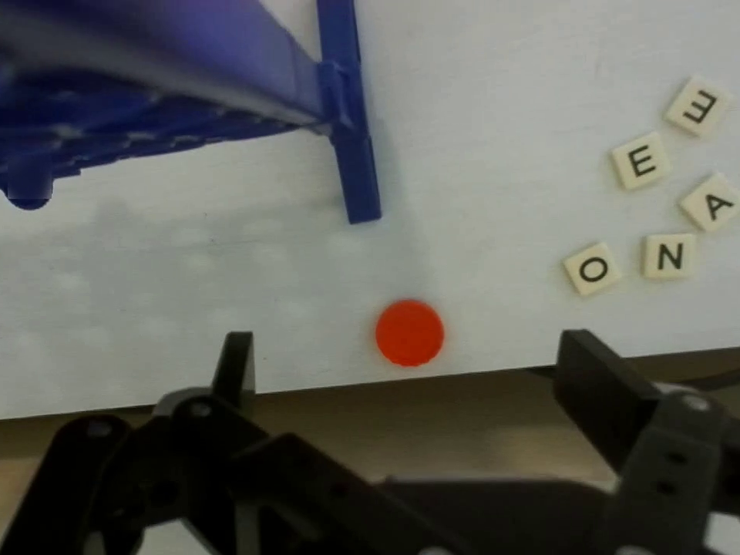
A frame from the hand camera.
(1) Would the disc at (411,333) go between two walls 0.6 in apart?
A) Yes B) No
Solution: B)
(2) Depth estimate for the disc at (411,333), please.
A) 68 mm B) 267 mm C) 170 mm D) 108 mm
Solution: B)
